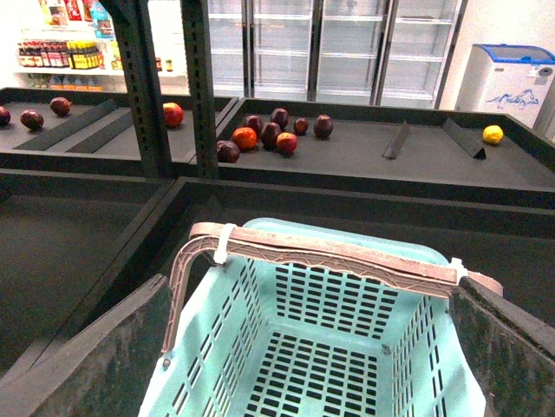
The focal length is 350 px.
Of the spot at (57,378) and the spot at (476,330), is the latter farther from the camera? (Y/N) Y
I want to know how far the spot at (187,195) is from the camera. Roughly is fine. 35 in
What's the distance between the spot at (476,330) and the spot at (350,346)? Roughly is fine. 20 in
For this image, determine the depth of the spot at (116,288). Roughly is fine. 23 in
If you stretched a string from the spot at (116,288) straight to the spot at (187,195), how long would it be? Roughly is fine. 14 in
